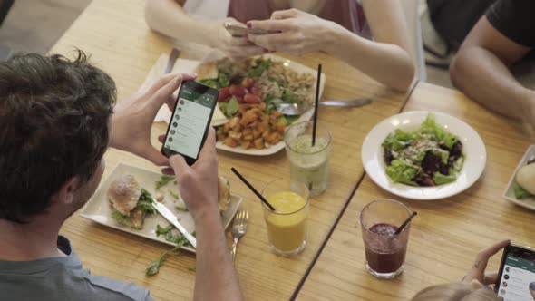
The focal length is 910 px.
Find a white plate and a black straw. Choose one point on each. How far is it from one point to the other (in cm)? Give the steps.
White plate: at (153, 219), depth ≈ 160.8 cm
Black straw: at (316, 104), depth ≈ 160.8 cm
Gap in the image plane ≈ 35.1 cm
Depth gap = 160.8 - 160.8 = 0.0 cm
Total distance = √(gap in the image plane² + depth gap²) = √(35.1² + 0.0²) = 35.1 cm
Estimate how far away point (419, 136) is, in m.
1.673
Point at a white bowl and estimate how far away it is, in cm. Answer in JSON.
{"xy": [413, 124], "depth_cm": 171.0}
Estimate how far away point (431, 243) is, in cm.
154.5
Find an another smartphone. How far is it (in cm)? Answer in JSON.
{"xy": [189, 121], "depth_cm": 157.2}
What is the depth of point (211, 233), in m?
1.505
